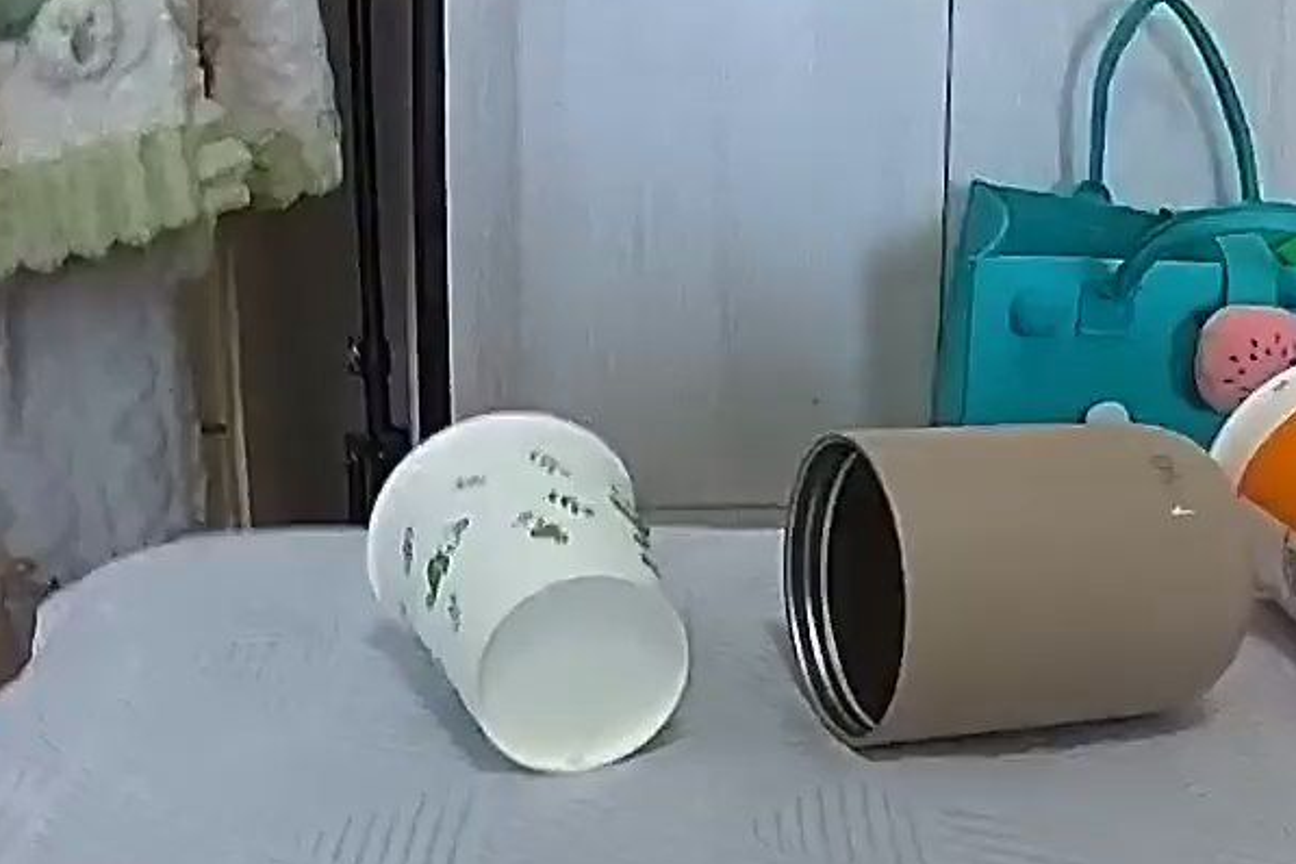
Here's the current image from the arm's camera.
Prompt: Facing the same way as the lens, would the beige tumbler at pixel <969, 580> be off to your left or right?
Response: Right

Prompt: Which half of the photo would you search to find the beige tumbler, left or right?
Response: Right

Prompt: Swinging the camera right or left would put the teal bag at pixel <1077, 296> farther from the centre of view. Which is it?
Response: Left

